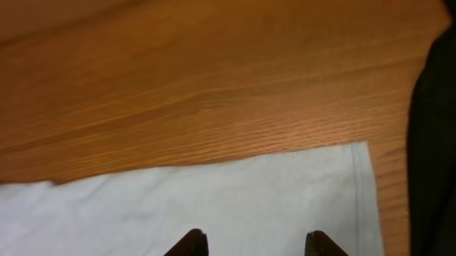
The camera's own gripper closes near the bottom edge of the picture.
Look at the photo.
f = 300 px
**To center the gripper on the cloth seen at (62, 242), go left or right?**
Left

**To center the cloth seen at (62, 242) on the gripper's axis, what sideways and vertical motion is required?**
Left 22.7 cm; down 18.9 cm

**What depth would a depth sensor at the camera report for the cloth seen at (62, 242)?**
35.2 cm

